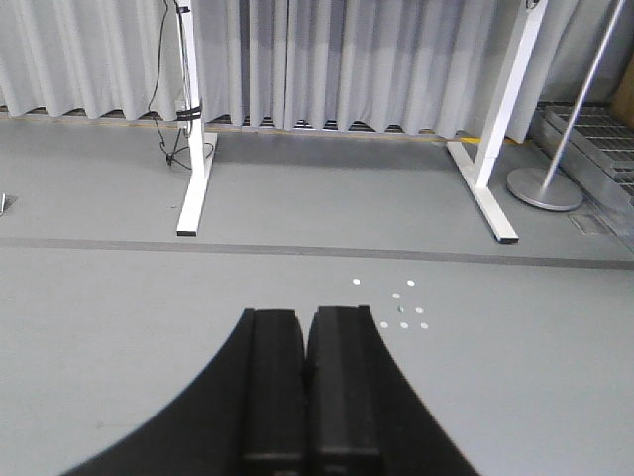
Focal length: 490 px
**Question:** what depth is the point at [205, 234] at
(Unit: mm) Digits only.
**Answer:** 1552

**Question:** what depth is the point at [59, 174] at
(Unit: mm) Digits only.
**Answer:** 1776

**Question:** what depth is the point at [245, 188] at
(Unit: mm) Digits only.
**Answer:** 1780

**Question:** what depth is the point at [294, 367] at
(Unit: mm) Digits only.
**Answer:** 112

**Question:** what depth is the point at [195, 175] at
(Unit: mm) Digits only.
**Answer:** 1763

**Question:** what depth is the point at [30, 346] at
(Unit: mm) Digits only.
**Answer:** 1167

